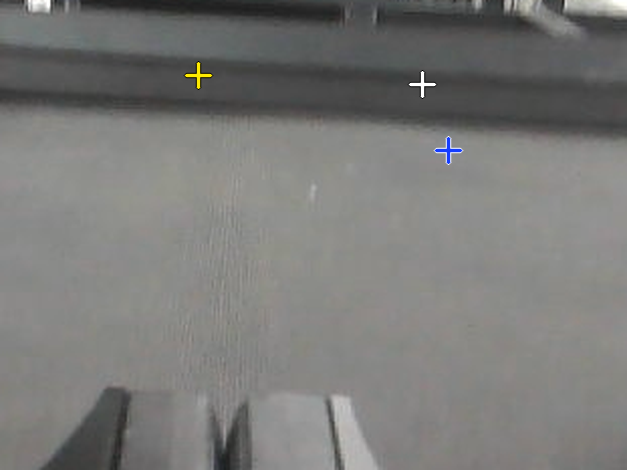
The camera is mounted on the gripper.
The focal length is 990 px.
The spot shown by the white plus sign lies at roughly 38.7 in from the camera.
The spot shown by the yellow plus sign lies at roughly 38.1 in from the camera.
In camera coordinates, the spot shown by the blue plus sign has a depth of 34.7 in.
